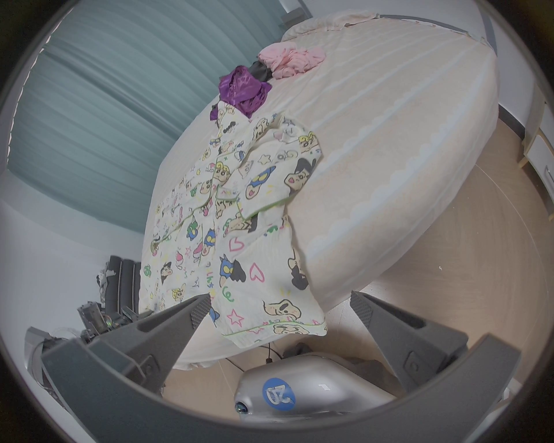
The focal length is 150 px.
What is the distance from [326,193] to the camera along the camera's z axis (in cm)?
16.6

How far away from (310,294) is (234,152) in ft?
0.956

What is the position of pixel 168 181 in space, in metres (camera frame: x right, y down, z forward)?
(-0.550, -0.204, 0.639)

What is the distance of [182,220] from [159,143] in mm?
1535

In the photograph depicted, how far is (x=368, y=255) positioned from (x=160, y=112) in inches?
71.23

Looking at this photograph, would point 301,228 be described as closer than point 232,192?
Yes

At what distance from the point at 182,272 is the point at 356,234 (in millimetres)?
312

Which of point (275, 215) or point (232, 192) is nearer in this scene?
point (275, 215)

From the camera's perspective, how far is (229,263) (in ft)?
0.623

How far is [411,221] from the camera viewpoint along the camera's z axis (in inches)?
5.01

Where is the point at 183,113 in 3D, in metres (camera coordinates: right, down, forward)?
(-0.906, -1.053, 1.098)

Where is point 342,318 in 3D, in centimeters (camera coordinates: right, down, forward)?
(23.5, 34.6, 45.2)

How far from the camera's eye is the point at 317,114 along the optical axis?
0.222 m

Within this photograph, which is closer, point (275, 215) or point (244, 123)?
point (275, 215)

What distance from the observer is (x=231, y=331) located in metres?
0.178

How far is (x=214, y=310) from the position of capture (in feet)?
0.604

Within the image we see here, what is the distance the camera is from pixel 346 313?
1.480 feet

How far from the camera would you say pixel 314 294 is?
0.154 metres

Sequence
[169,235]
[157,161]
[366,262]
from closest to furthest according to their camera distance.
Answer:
1. [366,262]
2. [169,235]
3. [157,161]

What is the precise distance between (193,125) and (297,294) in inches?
47.46

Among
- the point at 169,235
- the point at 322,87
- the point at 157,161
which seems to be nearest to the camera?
the point at 322,87

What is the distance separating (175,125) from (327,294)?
1.787 m

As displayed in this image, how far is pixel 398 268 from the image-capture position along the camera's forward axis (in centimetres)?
40.3
